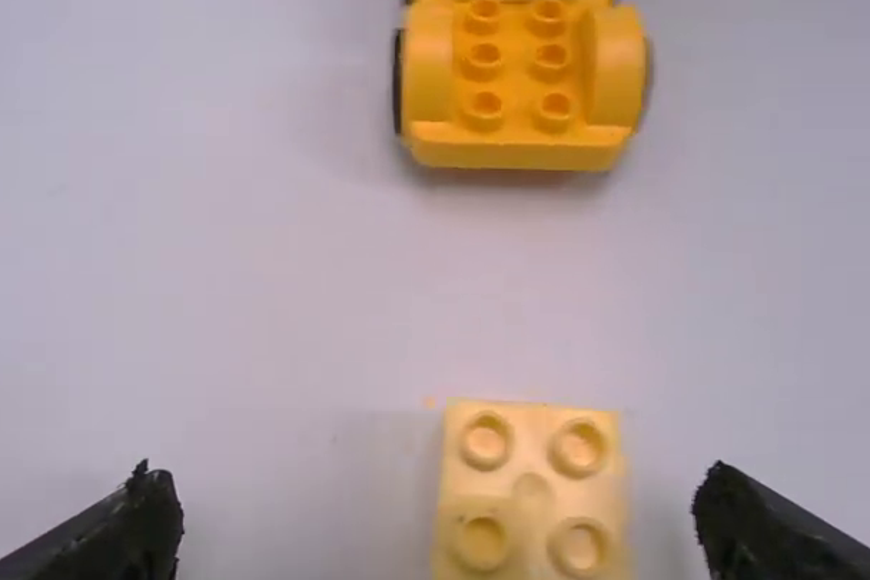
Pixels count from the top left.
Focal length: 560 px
how far r the fingers from the block at x=530, y=523
Answer in a sentence. -> Right now, the block at x=530, y=523 is 1.8 cm from the gripper tips.
